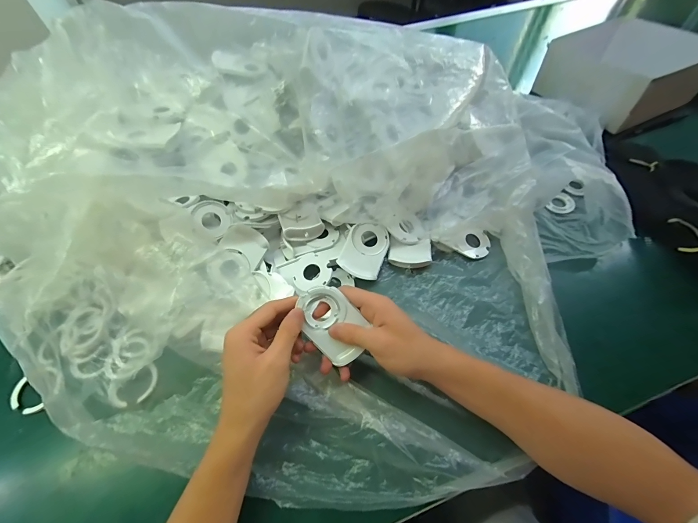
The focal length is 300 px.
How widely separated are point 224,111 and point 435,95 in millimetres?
306

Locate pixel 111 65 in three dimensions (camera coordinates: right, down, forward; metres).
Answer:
(-0.335, -0.276, 0.428)

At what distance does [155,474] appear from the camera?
0.30 metres

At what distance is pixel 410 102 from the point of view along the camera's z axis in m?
0.39

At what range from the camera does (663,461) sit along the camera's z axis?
251 mm

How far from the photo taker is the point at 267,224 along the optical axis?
1.391ft

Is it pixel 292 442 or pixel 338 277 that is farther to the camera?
pixel 338 277

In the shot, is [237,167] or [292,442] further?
[237,167]

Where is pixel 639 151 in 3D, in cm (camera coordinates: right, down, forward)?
(47.8, -18.2, 50.0)

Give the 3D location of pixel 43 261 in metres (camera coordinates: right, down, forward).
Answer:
(-0.317, 0.000, 0.315)

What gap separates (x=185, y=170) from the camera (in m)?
0.42

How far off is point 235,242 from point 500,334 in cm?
35.7

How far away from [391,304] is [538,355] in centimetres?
19.8

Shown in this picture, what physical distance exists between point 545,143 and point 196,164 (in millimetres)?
532

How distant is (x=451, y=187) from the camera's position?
17.67 inches

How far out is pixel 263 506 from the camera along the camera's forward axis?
286 mm

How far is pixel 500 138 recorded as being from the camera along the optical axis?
19.20 inches

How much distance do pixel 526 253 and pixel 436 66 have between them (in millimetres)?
282

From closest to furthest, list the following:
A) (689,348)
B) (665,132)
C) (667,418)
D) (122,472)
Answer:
(122,472), (689,348), (665,132), (667,418)

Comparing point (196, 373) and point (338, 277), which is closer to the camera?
point (196, 373)

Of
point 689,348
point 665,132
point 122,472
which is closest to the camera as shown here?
point 122,472

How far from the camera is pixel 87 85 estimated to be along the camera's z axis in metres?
0.37

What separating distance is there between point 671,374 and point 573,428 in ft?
0.62
